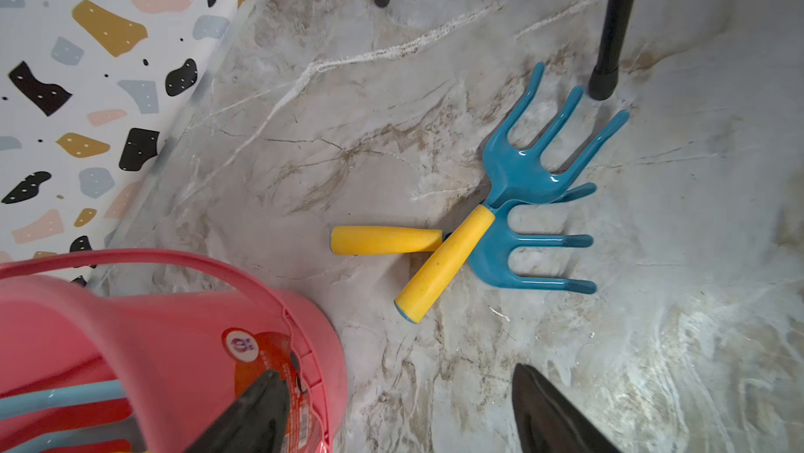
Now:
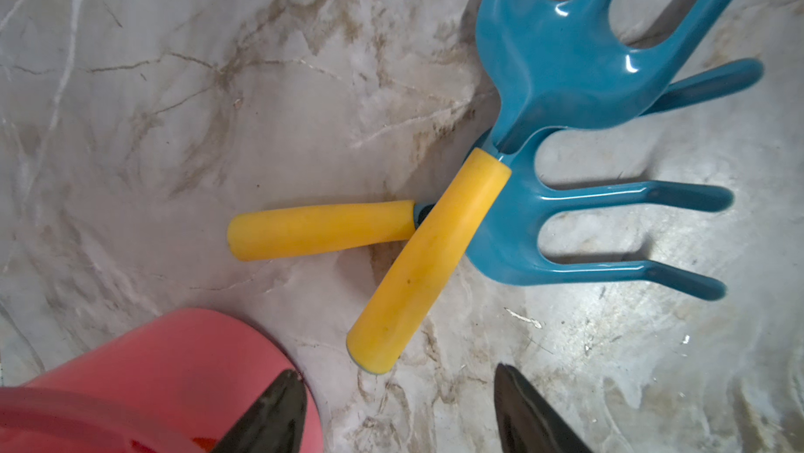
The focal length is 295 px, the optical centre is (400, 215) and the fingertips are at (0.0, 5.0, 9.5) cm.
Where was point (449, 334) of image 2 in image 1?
[452, 323]
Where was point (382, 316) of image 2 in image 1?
[421, 282]
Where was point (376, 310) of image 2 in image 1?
[417, 279]
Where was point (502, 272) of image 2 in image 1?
[489, 279]
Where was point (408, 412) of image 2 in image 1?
[415, 387]
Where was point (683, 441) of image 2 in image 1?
[599, 413]
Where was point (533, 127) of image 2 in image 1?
[507, 198]
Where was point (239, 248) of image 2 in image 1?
[335, 244]
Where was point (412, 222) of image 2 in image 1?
[440, 240]
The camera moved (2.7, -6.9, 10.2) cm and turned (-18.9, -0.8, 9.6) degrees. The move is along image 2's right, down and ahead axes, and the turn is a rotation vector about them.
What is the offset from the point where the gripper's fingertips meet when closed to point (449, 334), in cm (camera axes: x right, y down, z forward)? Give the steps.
In image 1: (452, 323)
Lens distortion: small
With the camera's turn undone = (452, 323) rotated by (18.9, 0.8, -9.6) degrees = (462, 212)
Shift in y = 212 - 334 = -122 px
Pixels from centre = 212 - 215 = -3 px
Depth = (focal length * move down - pixels from centre * move ahead) / shift = (295 * (-6.9) - (-3) * 10.2) / (-122) = (-2035.5 - (-30.6)) / (-122) = -2004.9 / (-122) = 16.4 cm
Right of the camera ≈ 2.7 cm
Down from the camera ≈ 6.2 cm
Offset = (right, down, depth) - fingertips = (2.7, 6.2, 16.4) - (0.0, 5.0, 9.5) = (2.7, 1.2, 6.9) cm
Between the fingers? no
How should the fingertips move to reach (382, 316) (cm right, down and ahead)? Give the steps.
In image 1: (421, 282)
Lens distortion: small
With the camera's turn undone = (421, 282) rotated by (18.9, 0.8, -9.6) degrees = (427, 179)
Shift in y = 179 - 316 = -137 px
Pixels from centre = 179 - 215 = -36 px
Depth = (focal length * move down - pixels from centre * move ahead) / shift = (295 * (-6.9) - (-36) * 10.2) / (-137) = (-2035.5 - (-367.2)) / (-137) = -1668.3 / (-137) = 12.2 cm
Right of the camera ≈ -0.7 cm
Down from the camera ≈ 3.9 cm
Offset = (right, down, depth) - fingertips = (-0.7, 3.9, 12.2) - (0.0, 5.0, 9.5) = (-0.7, -1.1, 2.7) cm
Between the fingers? no
